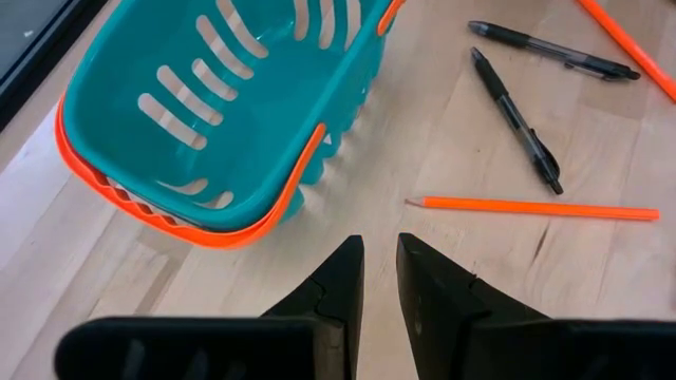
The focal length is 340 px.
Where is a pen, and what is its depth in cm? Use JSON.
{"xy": [543, 159], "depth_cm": 25.3}
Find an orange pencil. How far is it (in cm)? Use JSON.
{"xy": [435, 202], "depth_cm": 25.7}
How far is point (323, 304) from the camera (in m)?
0.06
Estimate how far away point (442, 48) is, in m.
0.30
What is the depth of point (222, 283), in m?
0.26
